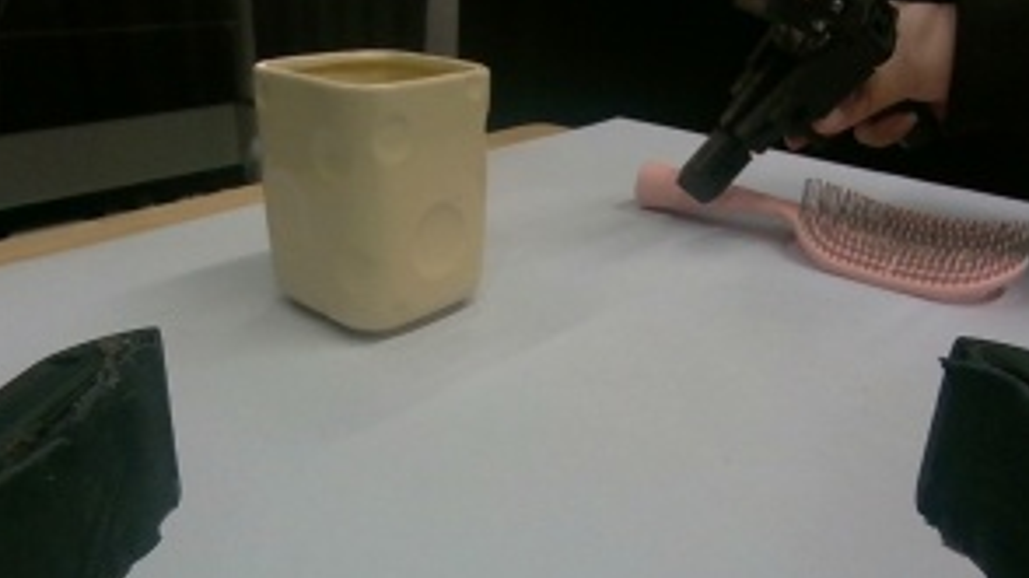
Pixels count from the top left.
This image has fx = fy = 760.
If a sensor reports each object's distance from the lens in meters, which reading would be lower, the cup or the pink hairbrush? -> the cup
Were this image turned on its side counterclockwise, would the cup be shown below or above the pink hairbrush? -> below
The pink hairbrush would fall on which page of a book spread, left or right, if the image is printed mirrored? -> left
Looking from the bottom of the picture upward, is the pink hairbrush seen earlier than the cup? -> yes
